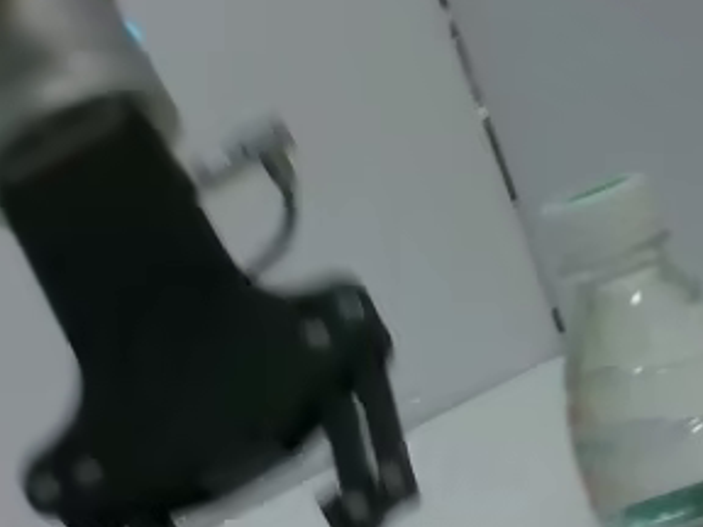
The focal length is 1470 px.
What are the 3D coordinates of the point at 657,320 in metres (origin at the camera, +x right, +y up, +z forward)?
(0.084, -0.016, 0.404)

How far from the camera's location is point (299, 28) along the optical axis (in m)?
0.950

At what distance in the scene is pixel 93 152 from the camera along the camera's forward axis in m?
0.374

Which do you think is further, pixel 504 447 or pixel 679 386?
pixel 504 447

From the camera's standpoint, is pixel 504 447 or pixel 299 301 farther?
pixel 504 447

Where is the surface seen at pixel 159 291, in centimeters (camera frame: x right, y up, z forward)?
(-4.8, -0.7, 37.0)

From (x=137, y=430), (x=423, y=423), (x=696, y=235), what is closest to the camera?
(x=137, y=430)

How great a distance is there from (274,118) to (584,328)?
1.813 feet

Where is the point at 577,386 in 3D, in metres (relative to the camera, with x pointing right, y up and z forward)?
(0.064, -0.035, 0.419)

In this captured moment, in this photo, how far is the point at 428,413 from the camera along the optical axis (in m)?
0.983

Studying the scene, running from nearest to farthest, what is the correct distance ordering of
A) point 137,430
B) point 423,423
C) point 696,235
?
point 137,430
point 696,235
point 423,423

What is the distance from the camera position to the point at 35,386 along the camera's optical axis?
2.906ft

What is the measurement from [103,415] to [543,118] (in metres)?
0.618

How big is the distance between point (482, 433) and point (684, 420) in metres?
0.503

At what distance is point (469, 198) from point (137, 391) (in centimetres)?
64.6

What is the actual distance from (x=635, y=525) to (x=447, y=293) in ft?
1.905

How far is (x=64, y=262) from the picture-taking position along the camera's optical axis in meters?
0.371

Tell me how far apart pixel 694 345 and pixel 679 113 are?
440mm

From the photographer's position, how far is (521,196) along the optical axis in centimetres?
100.0

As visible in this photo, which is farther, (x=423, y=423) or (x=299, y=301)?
(x=423, y=423)

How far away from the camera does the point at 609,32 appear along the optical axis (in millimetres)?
846

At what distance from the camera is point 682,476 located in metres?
0.402

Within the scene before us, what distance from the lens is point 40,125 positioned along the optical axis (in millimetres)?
382
